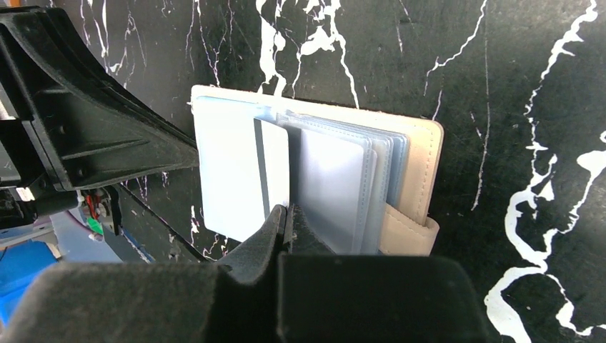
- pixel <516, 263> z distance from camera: 11.7 cm.
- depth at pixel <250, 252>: 8.5 cm.
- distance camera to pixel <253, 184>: 18.1 cm.
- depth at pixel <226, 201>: 20.5 cm.
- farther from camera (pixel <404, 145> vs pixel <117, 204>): Pixel <117, 204>.
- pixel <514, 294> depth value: 12.0 cm.
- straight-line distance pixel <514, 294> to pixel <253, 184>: 13.4 cm.
